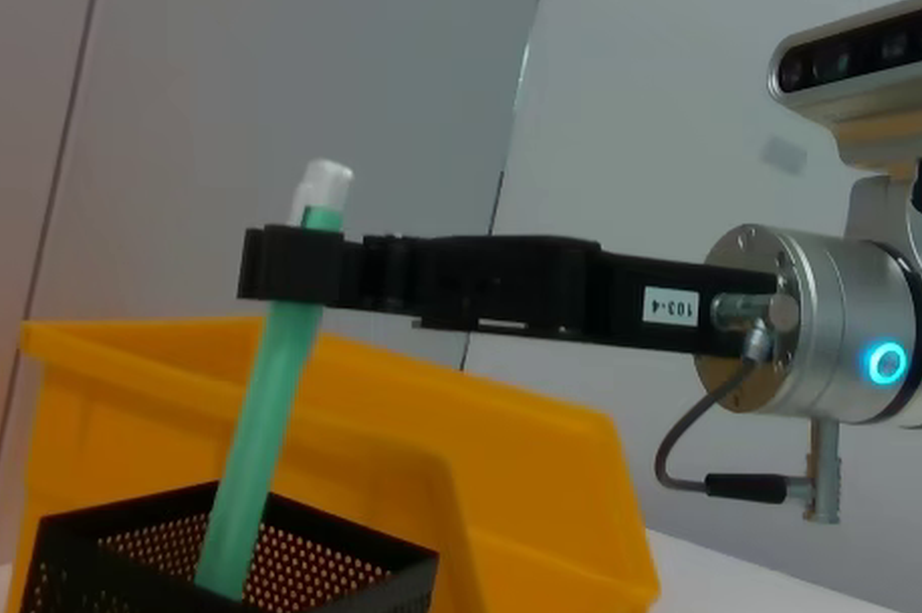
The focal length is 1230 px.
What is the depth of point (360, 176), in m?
0.733
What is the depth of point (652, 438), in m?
0.879
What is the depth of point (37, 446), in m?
0.452
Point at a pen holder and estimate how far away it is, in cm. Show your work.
Location: (111, 567)
Edge pixels: (33, 560), (436, 560)
Apparent size = 436 − 33 = 403 px
Physical size ≈ 9.5 cm
Depth = focal length × physical size ÷ apparent size = 1230 × 9.5 ÷ 403 = 29.0 cm
